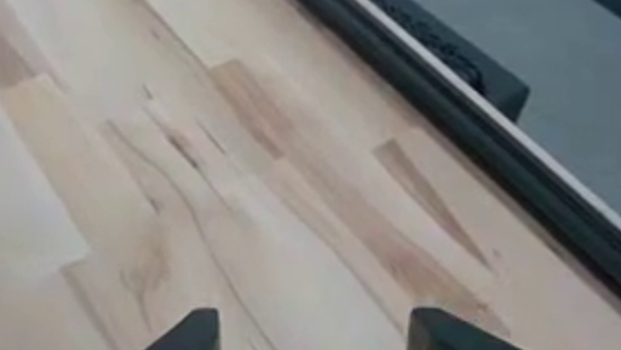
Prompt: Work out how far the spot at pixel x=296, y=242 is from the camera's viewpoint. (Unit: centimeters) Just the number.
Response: 41.0

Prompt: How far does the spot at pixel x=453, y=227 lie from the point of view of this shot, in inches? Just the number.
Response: 16.8

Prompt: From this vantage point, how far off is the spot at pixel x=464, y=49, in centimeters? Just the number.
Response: 92.1

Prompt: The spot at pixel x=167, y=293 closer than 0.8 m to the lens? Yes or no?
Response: yes

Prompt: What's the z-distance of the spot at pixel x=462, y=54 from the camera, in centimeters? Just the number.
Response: 91.2

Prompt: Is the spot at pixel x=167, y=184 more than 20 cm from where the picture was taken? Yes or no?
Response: yes

